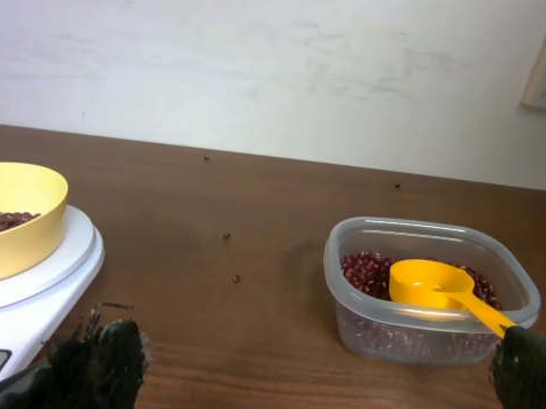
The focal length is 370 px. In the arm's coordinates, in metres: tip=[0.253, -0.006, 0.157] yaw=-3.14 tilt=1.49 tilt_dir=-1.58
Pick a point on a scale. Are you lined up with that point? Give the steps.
Scale: at (14, 308)
Spot straight below the gripper: below the picture
Gap right in the picture ≈ -0.207 m
Gap up in the picture ≈ 0.126 m
Picture right, in the arm's axes = (cos(yaw), sin(yaw)) = (cos(-3.14), sin(-3.14)) = (-1.000, -0.002)
Picture up, in the arm's axes = (-sin(yaw), cos(yaw)) = (0.002, -1.000)
Move = gap right * picture right + gap up * picture up = -0.207 * (-1.000, -0.002) + 0.126 * (0.002, -1.000) = (0.207, -0.126) m
Target = tip + move = (0.253, -0.006) + (0.207, -0.126) = (0.460, -0.132) m
Length of the move = sqrt(0.207^2 + (-0.126)^2) = 0.242 m
Lined up (within 0.02 m)? 0.242 >= 0.02, so no
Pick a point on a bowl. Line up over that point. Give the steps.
Bowl: at (1, 187)
Spot straight below the gripper: below the picture
Gap right in the picture ≈ -0.269 m
Gap up in the picture ≈ 0.216 m
Picture right, in the arm's axes = (cos(yaw), sin(yaw)) = (cos(-3.14), sin(-3.14)) = (-1.000, -0.002)
Picture up, in the arm's axes = (-sin(yaw), cos(yaw)) = (0.002, -1.000)
Move = gap right * picture right + gap up * picture up = -0.269 * (-1.000, -0.002) + 0.216 * (0.002, -1.000) = (0.269, -0.215) m
Target = tip + move = (0.253, -0.006) + (0.269, -0.215) = (0.522, -0.221) m
Length of the move = sqrt(0.269^2 + (-0.215)^2) = 0.344 m
Lined up already (within 0.02 m)? 0.344 >= 0.02, so no
